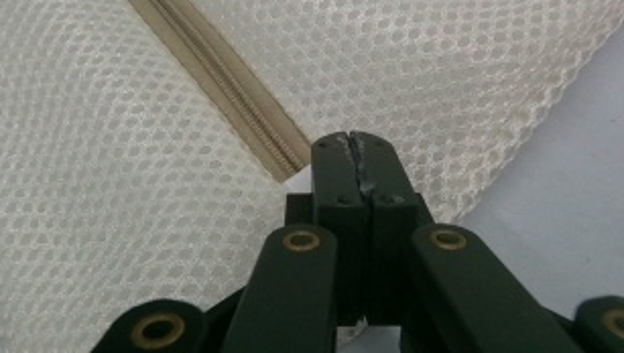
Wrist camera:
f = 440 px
**Depth comparison between the surface at 356,285 and the zipper at 198,45: which is farther?
(a) the surface at 356,285
(b) the zipper at 198,45**
(b)

**For this image, determine the depth of the surface at 102,244.
(a) 14.2 centimeters
(b) 9.4 centimeters
(c) 21.5 centimeters
(d) 32.6 centimeters**
(b)

**Find the distance between the surface at 604,256 and the camera.
(a) 41.7 centimeters
(b) 4.9 centimeters
(c) 20.4 centimeters
(d) 10.0 centimeters**
(d)

